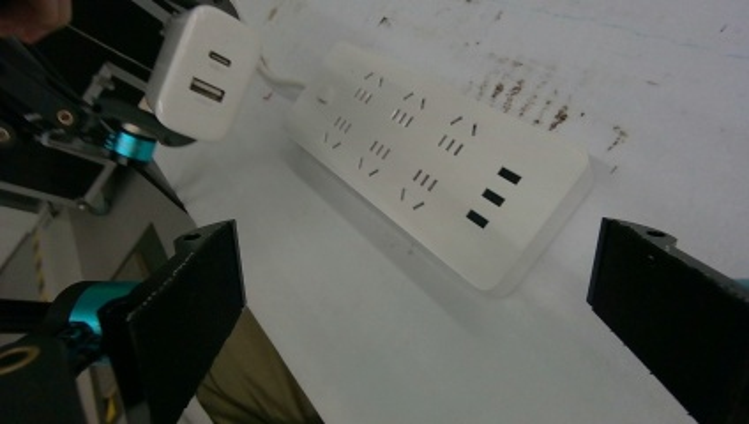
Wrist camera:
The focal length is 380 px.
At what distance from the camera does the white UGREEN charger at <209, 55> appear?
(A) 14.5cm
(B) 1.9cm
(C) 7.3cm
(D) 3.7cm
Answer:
(A)
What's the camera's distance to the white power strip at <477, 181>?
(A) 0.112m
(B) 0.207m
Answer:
(B)
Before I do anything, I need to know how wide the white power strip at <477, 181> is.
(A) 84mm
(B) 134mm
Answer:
(A)
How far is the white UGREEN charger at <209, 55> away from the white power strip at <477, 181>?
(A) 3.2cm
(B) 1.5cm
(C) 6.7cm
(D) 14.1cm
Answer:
(D)
